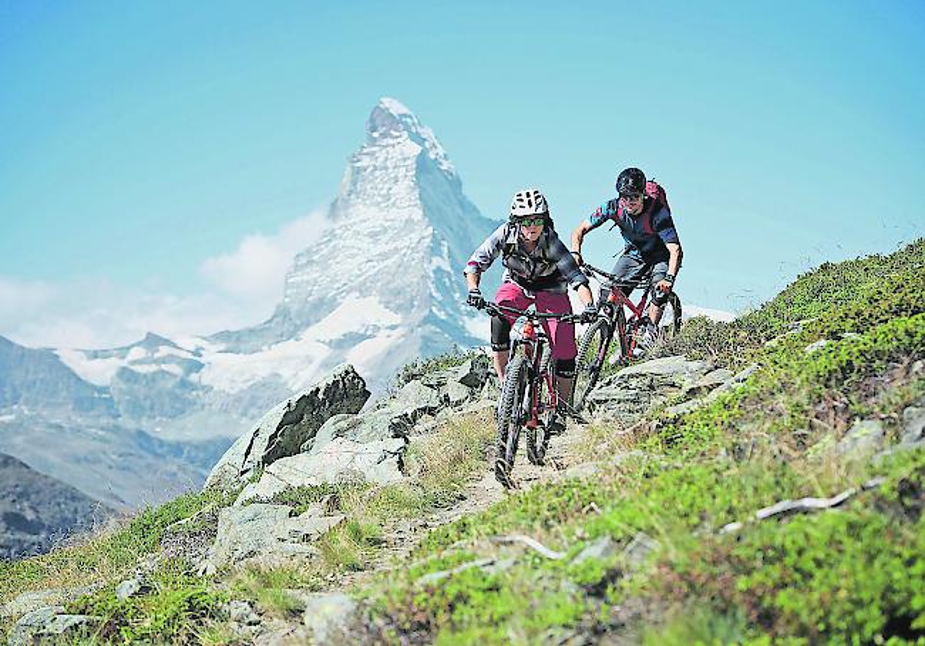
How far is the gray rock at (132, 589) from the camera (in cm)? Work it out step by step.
Opposite edges: (115, 594), (146, 583)
Actual size ≈ 34.6 cm
Apparent size = √((146 - 115)² + (594 - 583)²) = 33 px
Focal length ≈ 840 px
Distance from the camera = focal length × actual size / apparent size = 840 × 34.6 / 33 = 880.7 cm
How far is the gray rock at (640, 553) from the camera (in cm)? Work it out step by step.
Opposite edges: (656, 540), (630, 569)
Actual size ≈ 25.4 cm
Apparent size = √((656 - 630)² + (569 - 540)²) = 39 px
Distance from the camera = focal length × actual size / apparent size = 840 × 25.4 / 39 = 547.1 cm
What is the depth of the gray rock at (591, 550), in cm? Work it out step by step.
Opposite edges: (570, 561), (616, 542)
Actual size ≈ 33.2 cm
Apparent size = √((616 - 570)² + (561 - 542)²) = 50 px
Distance from the camera = focal length × actual size / apparent size = 840 × 33.2 / 50 = 557.8 cm
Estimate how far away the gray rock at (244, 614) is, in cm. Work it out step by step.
Opposite edges: (227, 608), (260, 617)
Actual size ≈ 32.3 cm
Apparent size = √((260 - 227)² + (617 - 608)²) = 34 px
Distance from the camera = focal length × actual size / apparent size = 840 × 32.3 / 34 = 798.0 cm
